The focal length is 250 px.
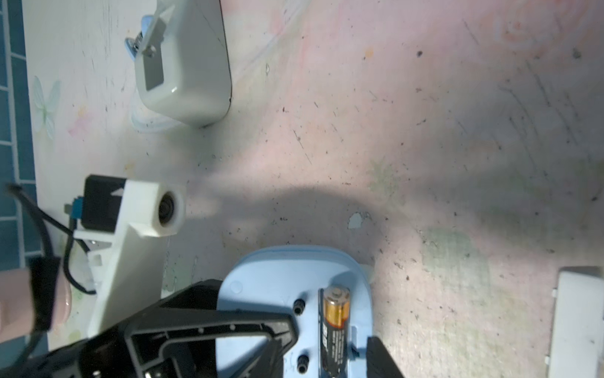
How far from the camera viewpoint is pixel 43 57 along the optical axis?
0.43m

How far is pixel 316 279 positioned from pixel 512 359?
0.12 m

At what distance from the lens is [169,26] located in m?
0.20

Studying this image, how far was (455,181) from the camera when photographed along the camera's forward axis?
0.14 meters

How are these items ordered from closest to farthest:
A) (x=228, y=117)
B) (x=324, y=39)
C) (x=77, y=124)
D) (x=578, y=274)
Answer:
1. (x=578, y=274)
2. (x=324, y=39)
3. (x=228, y=117)
4. (x=77, y=124)

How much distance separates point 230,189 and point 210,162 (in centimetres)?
3.5

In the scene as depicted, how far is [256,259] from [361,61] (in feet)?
0.46

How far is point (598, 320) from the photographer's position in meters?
0.11

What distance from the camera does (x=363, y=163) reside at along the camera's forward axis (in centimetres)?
17.2

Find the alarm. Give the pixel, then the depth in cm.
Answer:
(278, 272), 13.3 cm

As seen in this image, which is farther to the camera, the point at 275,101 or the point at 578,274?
the point at 275,101

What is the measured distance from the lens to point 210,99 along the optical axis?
21.6 centimetres

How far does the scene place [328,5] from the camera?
7.40 inches

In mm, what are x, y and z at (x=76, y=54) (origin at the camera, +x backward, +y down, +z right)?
(-374, -169, -305)

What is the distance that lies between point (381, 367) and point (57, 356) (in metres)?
0.15

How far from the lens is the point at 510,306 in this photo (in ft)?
0.42

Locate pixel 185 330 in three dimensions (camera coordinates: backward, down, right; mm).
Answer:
(-127, 67, -59)

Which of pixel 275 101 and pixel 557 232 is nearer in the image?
pixel 557 232
